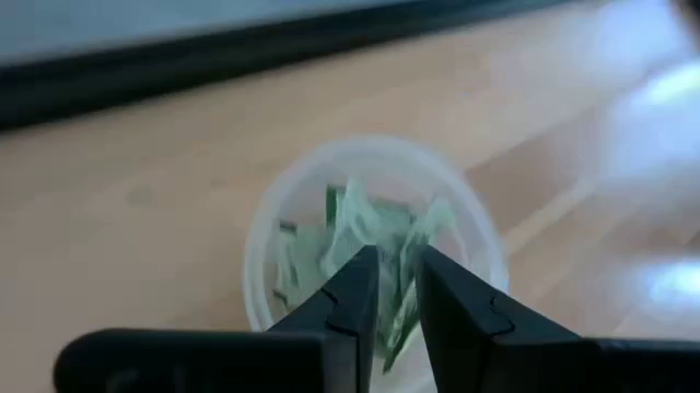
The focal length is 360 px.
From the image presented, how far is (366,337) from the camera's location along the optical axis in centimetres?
7.3

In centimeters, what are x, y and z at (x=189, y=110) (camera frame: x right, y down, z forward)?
(-8.3, -4.5, 17.9)

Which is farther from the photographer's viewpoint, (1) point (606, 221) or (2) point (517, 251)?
(1) point (606, 221)

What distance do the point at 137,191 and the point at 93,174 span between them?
19 millimetres

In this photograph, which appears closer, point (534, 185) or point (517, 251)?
point (517, 251)

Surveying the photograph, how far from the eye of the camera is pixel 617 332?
0.24 meters

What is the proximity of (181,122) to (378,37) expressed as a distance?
5.57 inches

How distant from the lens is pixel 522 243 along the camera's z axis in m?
0.23

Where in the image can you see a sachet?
(399, 317)

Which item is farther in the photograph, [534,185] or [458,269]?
[534,185]

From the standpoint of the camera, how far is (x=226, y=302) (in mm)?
158

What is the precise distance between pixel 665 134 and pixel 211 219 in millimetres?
425

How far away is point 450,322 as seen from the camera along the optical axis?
0.07 m

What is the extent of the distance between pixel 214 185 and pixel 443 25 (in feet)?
0.69

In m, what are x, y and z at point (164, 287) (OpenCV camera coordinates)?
(-0.081, 0.038, 0.151)

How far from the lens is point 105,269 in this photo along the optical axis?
14.5 cm

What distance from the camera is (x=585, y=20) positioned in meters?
0.36

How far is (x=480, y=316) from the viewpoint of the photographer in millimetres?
63
